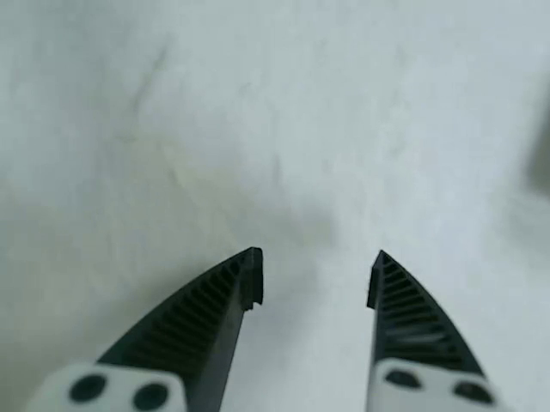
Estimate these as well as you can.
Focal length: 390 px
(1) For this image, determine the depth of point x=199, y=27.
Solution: Depth: 15 cm.
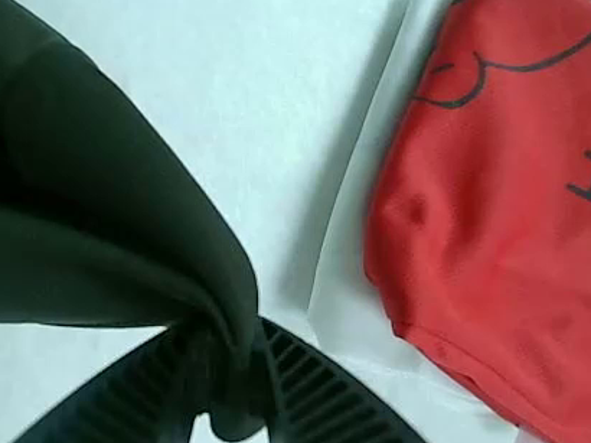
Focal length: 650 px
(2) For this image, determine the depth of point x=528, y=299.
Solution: Depth: 22 cm.
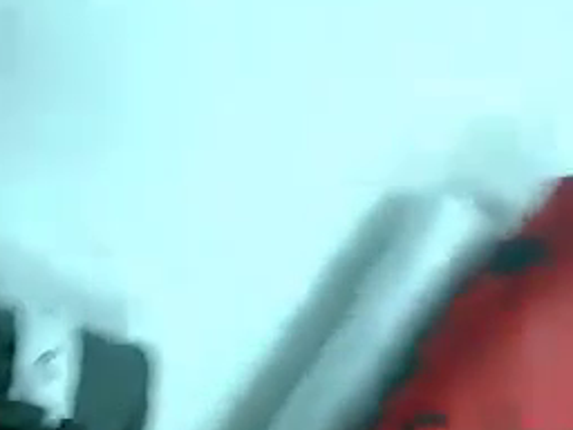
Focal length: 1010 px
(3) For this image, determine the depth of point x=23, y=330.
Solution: Depth: 17 cm.
